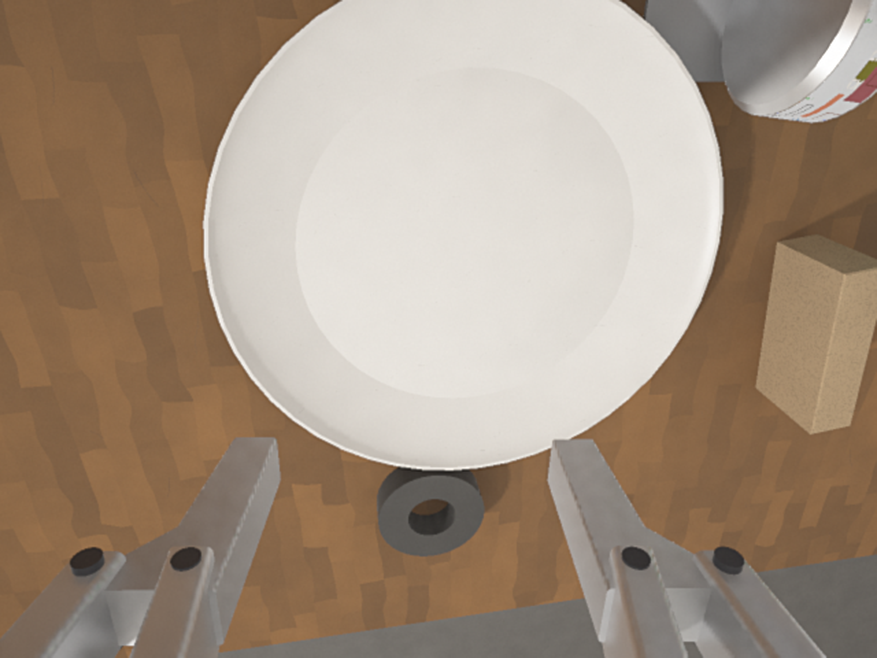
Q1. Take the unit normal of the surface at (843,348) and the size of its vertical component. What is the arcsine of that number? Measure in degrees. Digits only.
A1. 90

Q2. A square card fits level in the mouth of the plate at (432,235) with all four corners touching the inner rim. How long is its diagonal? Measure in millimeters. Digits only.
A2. 268

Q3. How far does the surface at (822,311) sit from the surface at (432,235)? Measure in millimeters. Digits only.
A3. 223

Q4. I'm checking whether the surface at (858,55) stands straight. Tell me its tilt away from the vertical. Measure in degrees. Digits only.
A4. 70

